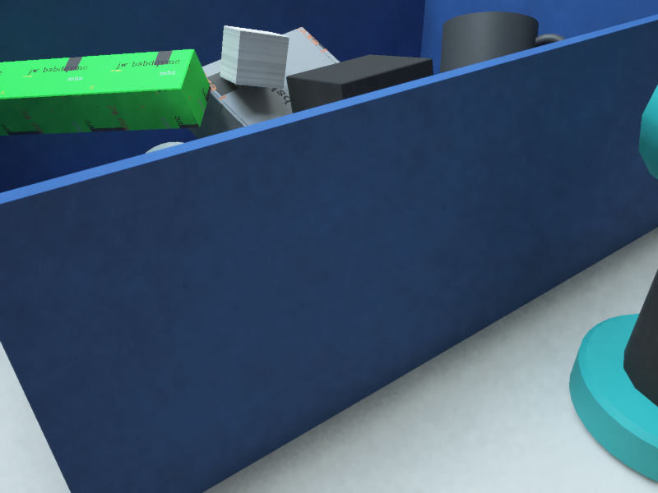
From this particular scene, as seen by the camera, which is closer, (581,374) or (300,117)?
(300,117)

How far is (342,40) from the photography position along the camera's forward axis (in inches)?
28.72

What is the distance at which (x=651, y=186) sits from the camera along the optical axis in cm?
52.4

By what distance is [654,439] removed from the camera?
1.116 ft

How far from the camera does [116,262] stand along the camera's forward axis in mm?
240

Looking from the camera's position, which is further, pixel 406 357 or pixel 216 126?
pixel 216 126

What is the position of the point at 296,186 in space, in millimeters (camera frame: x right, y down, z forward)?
(-16, -29, 277)

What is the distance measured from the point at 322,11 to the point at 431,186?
1.435 feet

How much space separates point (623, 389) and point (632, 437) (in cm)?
3.2

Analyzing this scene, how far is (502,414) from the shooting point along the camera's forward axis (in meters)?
0.396

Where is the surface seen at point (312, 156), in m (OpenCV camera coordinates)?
(-0.008, -0.043, 0.274)

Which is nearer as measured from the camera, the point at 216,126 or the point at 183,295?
the point at 183,295

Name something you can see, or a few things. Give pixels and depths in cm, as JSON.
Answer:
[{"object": "cube", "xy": [253, 57], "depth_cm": 45.6}]

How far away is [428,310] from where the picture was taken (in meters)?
0.402

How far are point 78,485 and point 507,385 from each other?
0.284m

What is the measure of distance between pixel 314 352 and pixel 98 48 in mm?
401

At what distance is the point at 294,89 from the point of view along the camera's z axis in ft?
1.516

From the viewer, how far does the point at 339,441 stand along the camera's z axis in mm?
379
